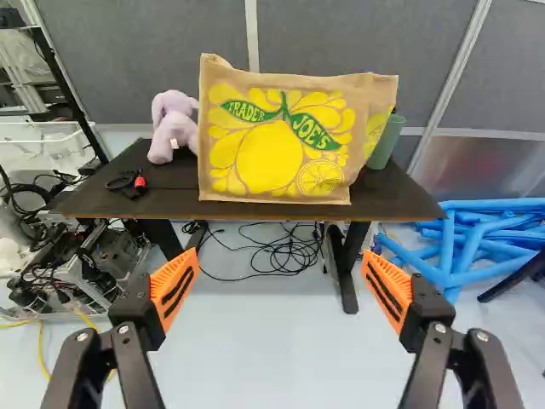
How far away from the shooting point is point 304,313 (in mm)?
989

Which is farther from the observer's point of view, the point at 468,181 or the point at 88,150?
the point at 468,181

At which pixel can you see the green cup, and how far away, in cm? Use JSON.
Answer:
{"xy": [387, 141], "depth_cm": 66.5}

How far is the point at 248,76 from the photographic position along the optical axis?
0.471 meters

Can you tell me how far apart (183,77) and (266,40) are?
0.411 metres

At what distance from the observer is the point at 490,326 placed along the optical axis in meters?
0.948

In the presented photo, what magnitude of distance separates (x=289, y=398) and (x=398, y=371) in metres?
0.451

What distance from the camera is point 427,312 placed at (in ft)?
0.374

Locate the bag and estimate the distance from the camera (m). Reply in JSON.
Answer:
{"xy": [272, 150], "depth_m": 0.535}

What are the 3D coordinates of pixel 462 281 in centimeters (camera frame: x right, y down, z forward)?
(87.6, 32.7, 96.7)

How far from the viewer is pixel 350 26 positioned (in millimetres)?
786

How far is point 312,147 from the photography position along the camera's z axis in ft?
1.736

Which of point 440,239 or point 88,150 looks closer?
point 88,150

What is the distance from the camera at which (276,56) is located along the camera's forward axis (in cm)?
84.4

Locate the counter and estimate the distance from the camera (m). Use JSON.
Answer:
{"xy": [392, 199], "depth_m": 0.614}

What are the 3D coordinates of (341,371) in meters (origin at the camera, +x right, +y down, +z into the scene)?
(0.246, 0.638, 0.819)

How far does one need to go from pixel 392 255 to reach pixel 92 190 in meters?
1.445

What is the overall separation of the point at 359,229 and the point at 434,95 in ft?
2.475

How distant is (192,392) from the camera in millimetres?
753

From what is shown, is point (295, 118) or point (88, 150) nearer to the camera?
point (295, 118)
